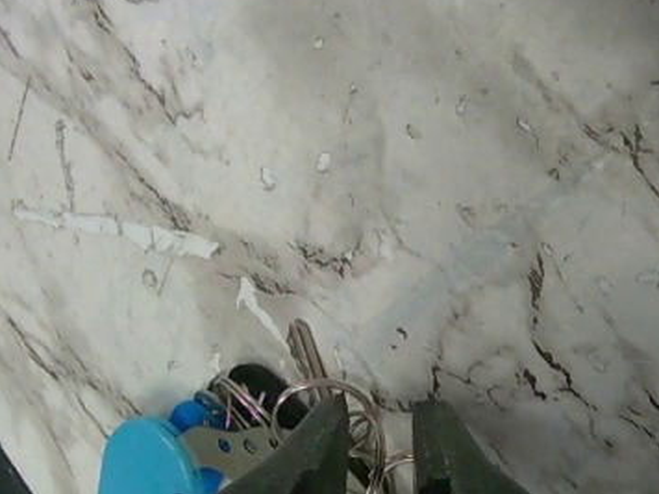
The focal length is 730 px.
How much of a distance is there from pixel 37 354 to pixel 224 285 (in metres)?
0.109

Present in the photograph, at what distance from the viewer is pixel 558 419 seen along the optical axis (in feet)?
0.443

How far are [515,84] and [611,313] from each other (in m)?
0.043

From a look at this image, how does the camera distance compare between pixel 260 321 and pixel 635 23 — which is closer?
pixel 635 23

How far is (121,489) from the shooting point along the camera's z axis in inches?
8.74

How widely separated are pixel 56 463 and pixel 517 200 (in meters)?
0.219

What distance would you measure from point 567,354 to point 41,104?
16.4 cm

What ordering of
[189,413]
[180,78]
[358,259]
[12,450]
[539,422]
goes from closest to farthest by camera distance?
[539,422] < [358,259] < [180,78] < [189,413] < [12,450]

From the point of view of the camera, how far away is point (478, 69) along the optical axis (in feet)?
0.425

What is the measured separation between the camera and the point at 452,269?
0.469 ft

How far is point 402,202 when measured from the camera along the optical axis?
0.147m

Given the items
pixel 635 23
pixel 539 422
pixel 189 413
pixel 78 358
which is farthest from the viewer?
pixel 78 358

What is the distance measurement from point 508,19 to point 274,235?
74mm

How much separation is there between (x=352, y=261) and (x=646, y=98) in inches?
2.76

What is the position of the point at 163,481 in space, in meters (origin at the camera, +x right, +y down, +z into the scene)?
(-0.047, 0.066, 0.206)

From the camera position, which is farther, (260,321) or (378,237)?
(260,321)

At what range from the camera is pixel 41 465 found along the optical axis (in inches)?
11.24

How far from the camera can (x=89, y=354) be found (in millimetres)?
240

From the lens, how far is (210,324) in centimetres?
19.6

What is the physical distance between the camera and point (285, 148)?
16.3cm

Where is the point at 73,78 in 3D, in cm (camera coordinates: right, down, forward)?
(-6.7, -4.4, 20.7)

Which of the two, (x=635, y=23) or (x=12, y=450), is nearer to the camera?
(x=635, y=23)

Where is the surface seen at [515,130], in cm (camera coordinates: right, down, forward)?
(3.3, -2.0, 12.7)
